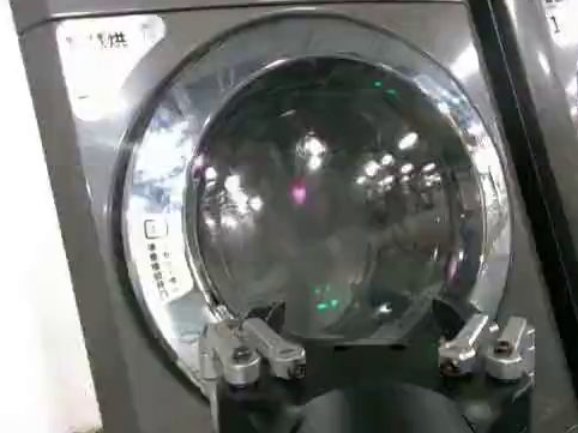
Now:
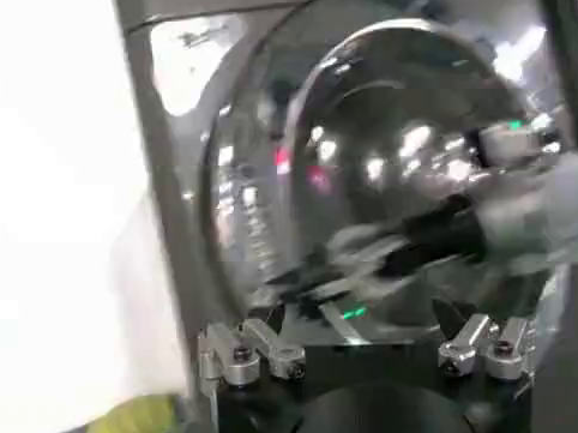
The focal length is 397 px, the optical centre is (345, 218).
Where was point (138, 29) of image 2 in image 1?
[40, 25]
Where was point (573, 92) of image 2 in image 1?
[505, 108]
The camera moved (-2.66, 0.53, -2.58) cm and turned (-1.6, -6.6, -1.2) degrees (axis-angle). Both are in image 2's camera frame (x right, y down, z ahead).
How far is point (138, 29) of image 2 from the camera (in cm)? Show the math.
Same point in image 1: (40, 25)
Lens distortion: small
Without the rotation = (40, 25) rotated by (1.6, 6.6, 1.2) degrees = (107, 21)
Parallax in x = 107 − 138 = -31 px
Pixels from centre = 107 − 345 = -238 px
Depth = (focal length × move right − pixels from centre × move ahead) / parallax = (397 × (-2.66) − (-238) × (-2.58)) / (-31) = (-1056.02 − 614.04) / (-31) = -1670.06 / (-31) = 53.9 cm
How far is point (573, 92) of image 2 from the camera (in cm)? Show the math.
Same point in image 1: (505, 108)
Lens distortion: small
Without the rotation = (505, 108) rotated by (1.6, 6.6, 1.2) degrees = (565, 93)
Parallax in x = 565 − 573 = -8 px, too small to triangulate
Estimated depth ≈ 66.6 cm
